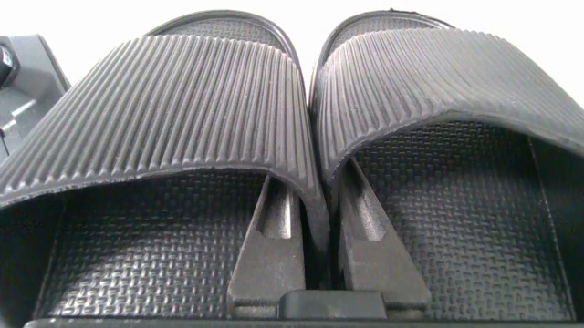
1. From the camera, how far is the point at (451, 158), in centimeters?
Relative to the camera, the point at (451, 158) sits at a depth of 12.9 cm.
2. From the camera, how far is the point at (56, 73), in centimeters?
Relative to the camera, the point at (56, 73) sits at a depth of 35.4 cm.
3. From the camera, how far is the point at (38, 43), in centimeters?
Relative to the camera, the point at (38, 43) sits at a depth of 35.7 cm.
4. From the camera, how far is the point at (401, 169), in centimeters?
Relative to the camera, the point at (401, 169) sits at a depth of 12.2 cm.
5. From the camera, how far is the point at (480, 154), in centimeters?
Relative to the camera, the point at (480, 154) sits at a depth of 13.0 cm.
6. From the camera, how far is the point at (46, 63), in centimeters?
Relative to the camera, the point at (46, 63) sits at a depth of 35.1 cm.
